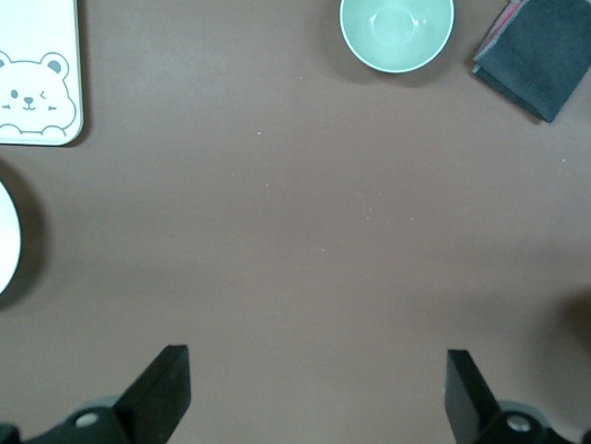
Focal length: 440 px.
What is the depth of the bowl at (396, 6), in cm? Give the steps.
Physical size ≈ 12.1 cm
Edge pixels: (340, 13), (453, 13)
Apparent size = 453 − 340 = 113 px
Distance from the camera = focal length × physical size ÷ apparent size = 440 × 12.1 ÷ 113 = 47.1 cm
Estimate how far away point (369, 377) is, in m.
0.574
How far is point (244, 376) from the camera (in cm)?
58.0
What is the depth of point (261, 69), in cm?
52.1
